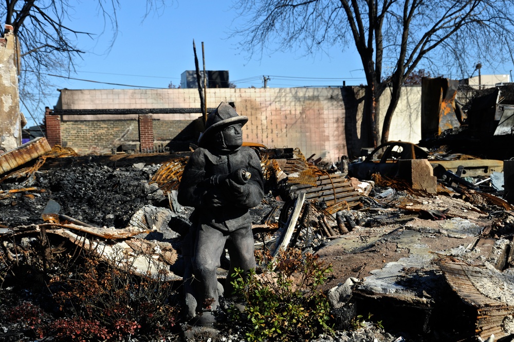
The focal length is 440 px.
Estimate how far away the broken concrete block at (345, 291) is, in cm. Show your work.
Edges: (328, 300), (360, 281)
Real size ≈ 30.9 cm
Apparent size = √((360 − 328)² + (300 − 281)²) = 37 px
Distance = focal length × real size / apparent size = 440 × 30.9 / 37 = 367.5 cm
